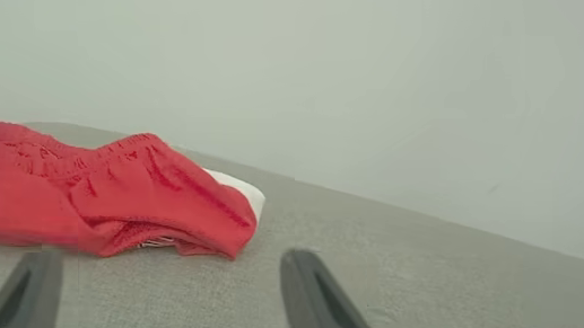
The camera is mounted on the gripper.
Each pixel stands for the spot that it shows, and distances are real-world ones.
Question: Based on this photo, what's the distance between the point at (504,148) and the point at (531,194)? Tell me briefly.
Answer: Approximately 7.3 centimetres.

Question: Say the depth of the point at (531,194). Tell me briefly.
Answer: It's roughly 77.7 centimetres from the lens.

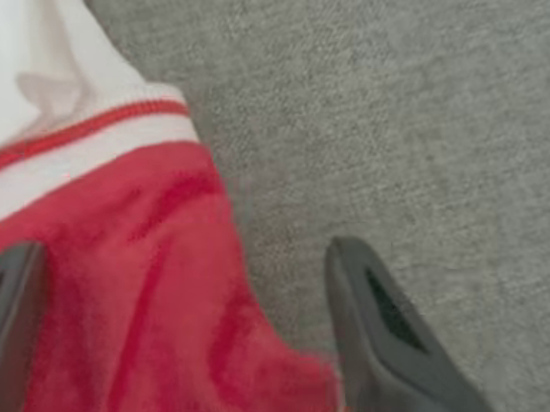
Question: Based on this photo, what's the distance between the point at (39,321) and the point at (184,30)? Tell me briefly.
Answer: Approximately 6.0 centimetres.

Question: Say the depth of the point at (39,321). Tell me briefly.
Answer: It's roughly 10.5 centimetres from the lens.

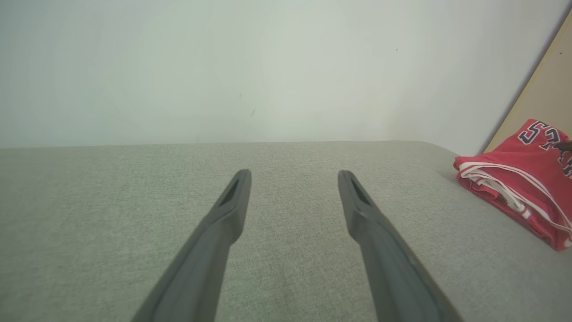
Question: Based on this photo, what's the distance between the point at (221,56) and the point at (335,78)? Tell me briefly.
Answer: Approximately 28.6 centimetres.

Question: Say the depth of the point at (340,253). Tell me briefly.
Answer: It's roughly 18.0 centimetres from the lens.

